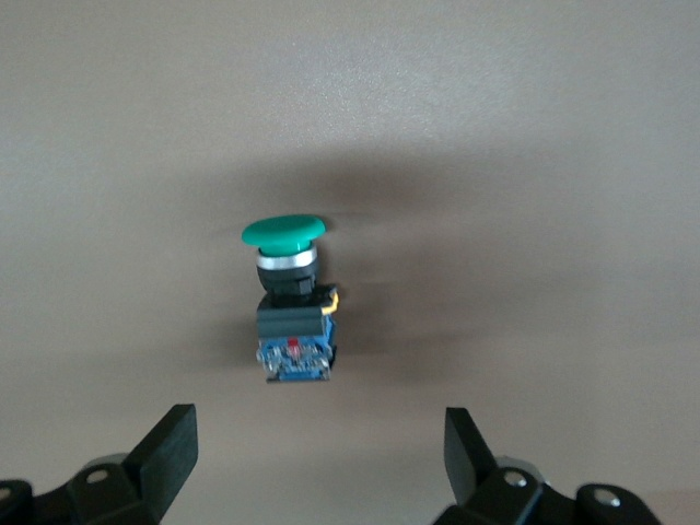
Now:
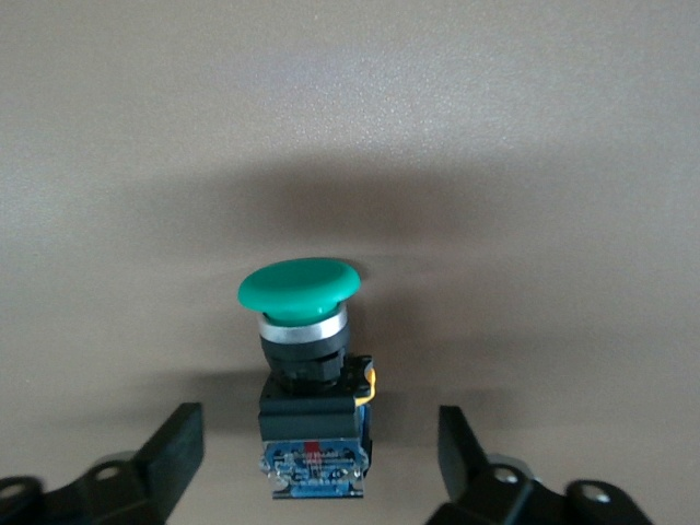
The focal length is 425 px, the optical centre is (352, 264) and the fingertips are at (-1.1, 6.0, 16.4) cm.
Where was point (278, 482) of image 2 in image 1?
[270, 371]
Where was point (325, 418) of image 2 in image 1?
[301, 322]
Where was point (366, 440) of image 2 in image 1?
[332, 340]
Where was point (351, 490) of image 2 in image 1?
[321, 375]
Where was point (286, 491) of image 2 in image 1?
[275, 378]
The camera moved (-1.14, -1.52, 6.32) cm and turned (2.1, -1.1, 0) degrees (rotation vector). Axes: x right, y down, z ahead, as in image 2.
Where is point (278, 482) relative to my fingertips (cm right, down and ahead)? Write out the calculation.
Same point in image 1: (270, 371)
Lens distortion: small
Corrected for the turn = (270, 371) rotated by (-2.1, 1.1, 0) degrees = (278, 387)
Disparity in y = 387 - 482 = -95 px
Pixels from centre = 387 - 264 = 123 px
Depth = (focal length * move down - pixels from centre * move ahead) / disparity = (425 * (-1.52) - 123 * 6.32) / (-95) = (-646 - 777.36) / (-95) = -1423.36 / (-95) = 15.0 cm
Right of the camera = (x - centre x) * depth / focal length = (278 - 352) * 15.0 / 425 = -2.6 cm
Down from the camera = (y - centre y) * depth / focal length = (482 - 264) * 15.0 / 425 = 7.7 cm
Offset = (right, down, depth) - fingertips = (-2.6, 7.7, 15.0) - (-1.1, 6.0, 16.4) = (-1.5, 1.7, -1.4) cm
Would the fingertips close on that exact spot? maybe
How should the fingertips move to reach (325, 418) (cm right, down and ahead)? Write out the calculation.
Same point in image 1: (301, 322)
Lens distortion: small
Corrected for the turn = (301, 322) rotated by (-2.1, 1.1, 0) degrees = (309, 338)
Disparity in y = 338 - 418 = -80 px
Pixels from centre = 338 - 264 = 74 px
Depth = (focal length * move down - pixels from centre * move ahead) / disparity = (425 * (-1.52) - 74 * 6.32) / (-80) = (-646 - 467.68) / (-80) = -1113.68 / (-80) = 13.9 cm
Right of the camera = (x - centre x) * depth / focal length = (325 - 352) * 13.9 / 425 = -0.9 cm
Down from the camera = (y - centre y) * depth / focal length = (418 - 264) * 13.9 / 425 = 5.0 cm
Offset = (right, down, depth) - fingertips = (-0.9, 5.0, 13.9) - (-1.1, 6.0, 16.4) = (0.2, -1.0, -2.5) cm
Would the fingertips close on that exact spot? maybe
